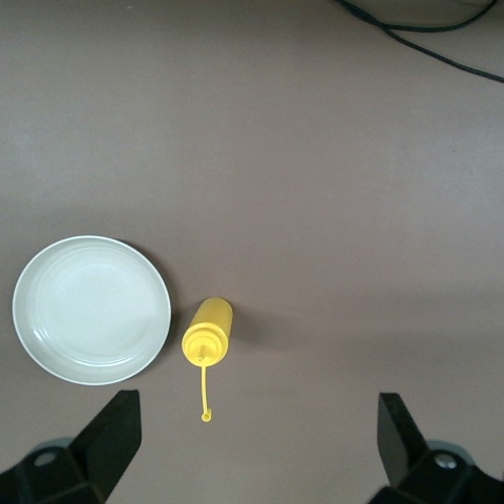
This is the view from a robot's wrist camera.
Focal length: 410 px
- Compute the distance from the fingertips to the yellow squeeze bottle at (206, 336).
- 26.0 centimetres
